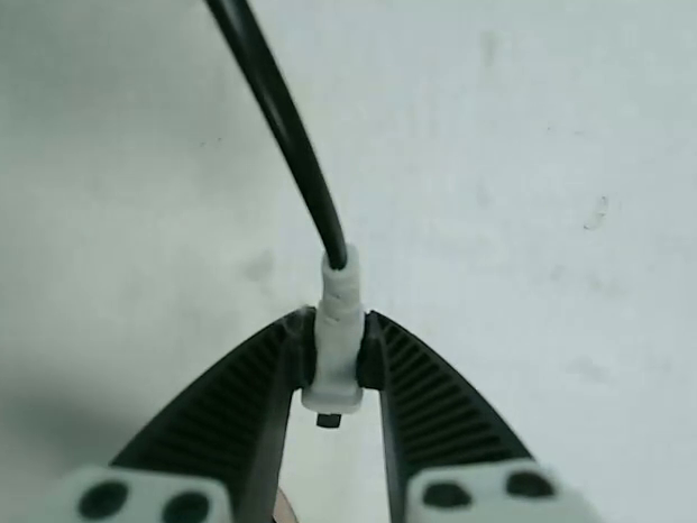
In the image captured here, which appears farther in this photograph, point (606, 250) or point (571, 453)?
point (571, 453)

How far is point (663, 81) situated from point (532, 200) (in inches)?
2.37

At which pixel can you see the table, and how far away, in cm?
(551, 163), 18.8 cm

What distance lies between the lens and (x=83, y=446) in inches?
8.89

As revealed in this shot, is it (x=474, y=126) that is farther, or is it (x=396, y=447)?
(x=474, y=126)

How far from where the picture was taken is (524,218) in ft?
0.64

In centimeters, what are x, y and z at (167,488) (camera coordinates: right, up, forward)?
(-2.6, -3.3, 7.4)

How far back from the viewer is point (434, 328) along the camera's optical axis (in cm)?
21.0

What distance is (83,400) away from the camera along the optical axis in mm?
218

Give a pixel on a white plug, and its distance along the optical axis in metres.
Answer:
(340, 295), 0.120 metres

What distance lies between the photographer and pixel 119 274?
0.652ft

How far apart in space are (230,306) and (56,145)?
0.276ft

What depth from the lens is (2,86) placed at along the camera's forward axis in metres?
0.17

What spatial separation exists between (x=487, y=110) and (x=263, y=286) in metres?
0.11

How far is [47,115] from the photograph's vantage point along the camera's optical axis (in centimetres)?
17.8

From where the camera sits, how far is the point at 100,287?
201 mm

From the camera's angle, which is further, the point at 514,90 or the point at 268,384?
the point at 514,90

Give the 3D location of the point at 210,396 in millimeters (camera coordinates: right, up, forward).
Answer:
(-27, -26, 99)
